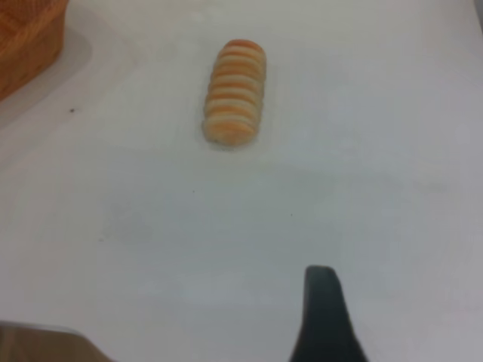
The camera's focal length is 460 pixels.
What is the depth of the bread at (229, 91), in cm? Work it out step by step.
Physical size ≈ 6.1 cm
Edge pixels: (208, 89), (262, 96)
Size in pixels = √((262 - 208)² + (96 - 89)²) = 54 px
Depth = focal length × physical size / size in pixels = 460 × 6.1 / 54 = 52.0 cm
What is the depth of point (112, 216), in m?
0.46
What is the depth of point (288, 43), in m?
0.59
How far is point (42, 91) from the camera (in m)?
0.54
